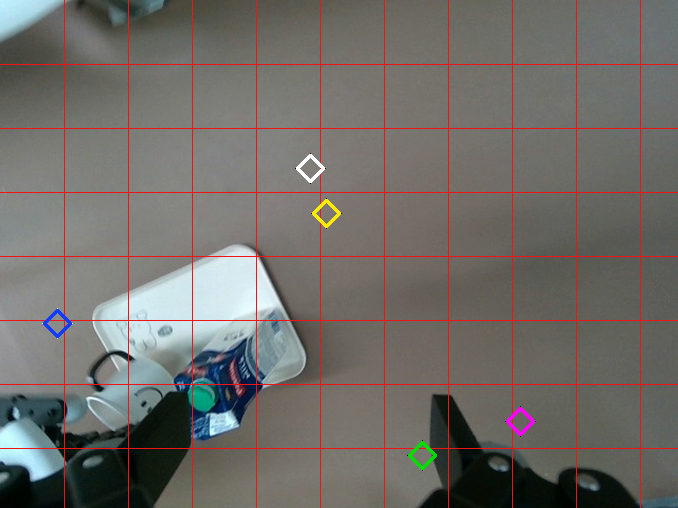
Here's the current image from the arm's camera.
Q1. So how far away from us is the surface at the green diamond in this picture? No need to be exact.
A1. Estimated at 637 millimeters.

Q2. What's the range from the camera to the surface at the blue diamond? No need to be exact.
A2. I'd say 671 millimeters.

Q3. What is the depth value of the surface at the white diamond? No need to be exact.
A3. It's 565 millimeters away.

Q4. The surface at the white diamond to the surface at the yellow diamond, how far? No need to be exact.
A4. Straight line: 65 millimeters.

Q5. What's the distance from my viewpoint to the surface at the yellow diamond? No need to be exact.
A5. Roughly 575 millimeters.

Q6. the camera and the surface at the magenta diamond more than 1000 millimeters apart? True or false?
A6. False.

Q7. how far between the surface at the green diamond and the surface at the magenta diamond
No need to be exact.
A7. Roughly 158 millimeters in a straight line.

